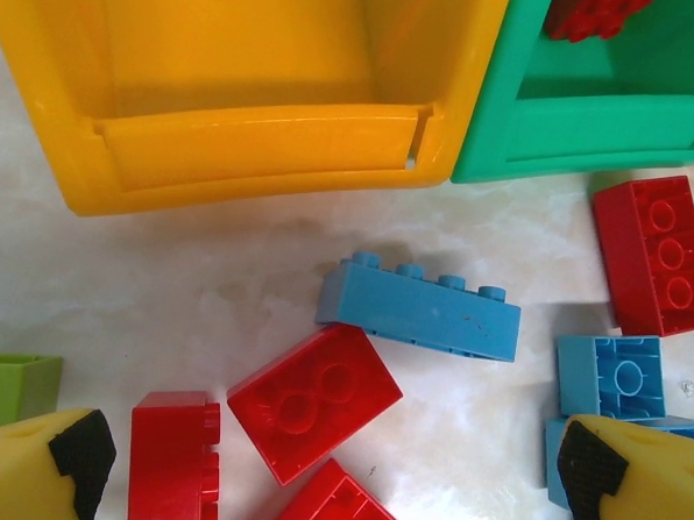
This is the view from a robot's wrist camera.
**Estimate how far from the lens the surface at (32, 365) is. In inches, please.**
That's 4.7 inches.

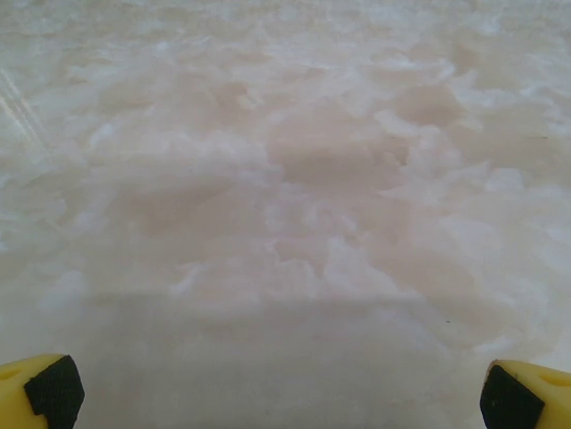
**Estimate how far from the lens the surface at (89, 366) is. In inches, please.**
That's 5.7 inches.

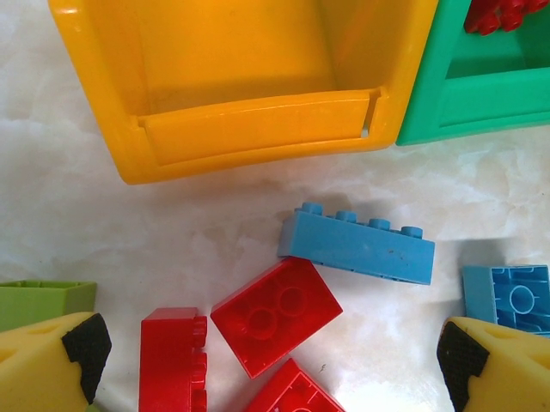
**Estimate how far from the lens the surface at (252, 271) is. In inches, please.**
That's 6.5 inches.

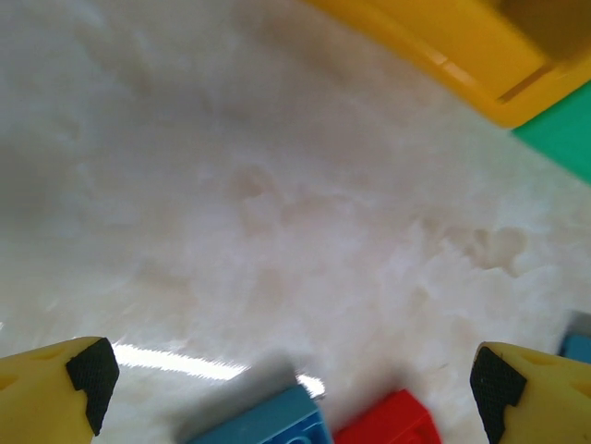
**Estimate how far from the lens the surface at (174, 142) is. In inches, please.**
That's 5.4 inches.

